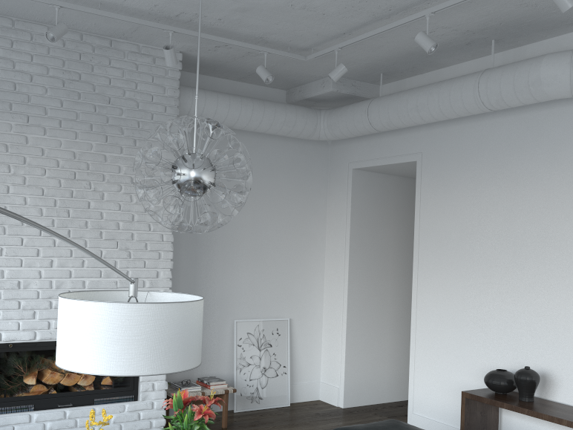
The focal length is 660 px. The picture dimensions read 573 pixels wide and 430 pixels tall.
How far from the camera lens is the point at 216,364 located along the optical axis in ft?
20.8

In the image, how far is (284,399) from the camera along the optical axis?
6.63 m

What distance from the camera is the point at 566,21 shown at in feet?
14.7

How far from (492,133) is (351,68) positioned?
1.40 m

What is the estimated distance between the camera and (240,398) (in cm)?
636

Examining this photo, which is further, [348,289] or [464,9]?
[348,289]

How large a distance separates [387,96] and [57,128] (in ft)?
8.98

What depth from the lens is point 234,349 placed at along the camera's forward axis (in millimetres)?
6382

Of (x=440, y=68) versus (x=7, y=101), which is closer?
(x=7, y=101)

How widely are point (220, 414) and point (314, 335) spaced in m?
1.32

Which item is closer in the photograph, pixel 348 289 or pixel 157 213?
pixel 157 213

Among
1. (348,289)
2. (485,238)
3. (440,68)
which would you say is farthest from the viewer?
(348,289)

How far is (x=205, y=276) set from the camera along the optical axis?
6.29m

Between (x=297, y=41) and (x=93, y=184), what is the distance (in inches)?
76.4

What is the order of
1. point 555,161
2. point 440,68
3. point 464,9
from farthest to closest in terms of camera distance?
1. point 440,68
2. point 555,161
3. point 464,9

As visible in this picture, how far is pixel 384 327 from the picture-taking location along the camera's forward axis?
6.95 meters

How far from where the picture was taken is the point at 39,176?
4944 millimetres

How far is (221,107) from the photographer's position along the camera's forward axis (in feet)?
19.3

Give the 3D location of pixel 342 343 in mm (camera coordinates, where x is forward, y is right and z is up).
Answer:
(6711, 575, -1316)

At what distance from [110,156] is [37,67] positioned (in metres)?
0.83

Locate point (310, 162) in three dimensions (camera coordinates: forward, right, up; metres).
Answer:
(6.96, 0.26, 0.56)

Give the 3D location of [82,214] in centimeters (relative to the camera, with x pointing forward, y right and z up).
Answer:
(509, -157, 0)

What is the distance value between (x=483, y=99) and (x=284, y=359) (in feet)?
10.9
